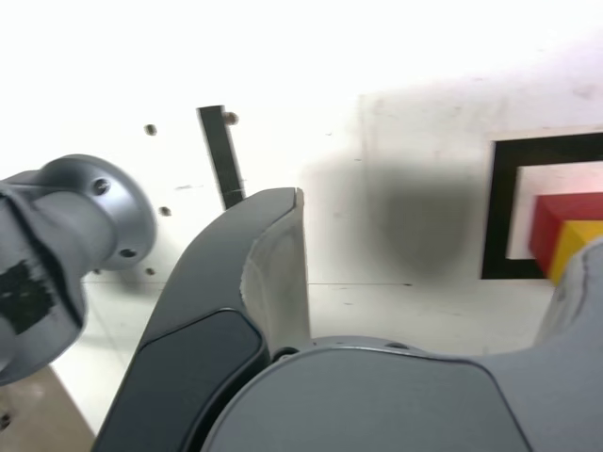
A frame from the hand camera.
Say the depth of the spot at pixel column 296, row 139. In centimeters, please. 25.0 cm.
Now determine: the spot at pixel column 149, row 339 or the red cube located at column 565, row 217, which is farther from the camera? The red cube located at column 565, row 217 sits farther back.
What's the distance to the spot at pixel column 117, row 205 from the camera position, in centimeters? Roughly 28.5 cm from the viewpoint.
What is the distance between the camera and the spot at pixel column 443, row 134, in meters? It's roughly 0.231 m from the lens.
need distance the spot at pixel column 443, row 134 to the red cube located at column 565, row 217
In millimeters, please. Just about 84 mm.
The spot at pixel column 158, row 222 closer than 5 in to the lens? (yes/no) No
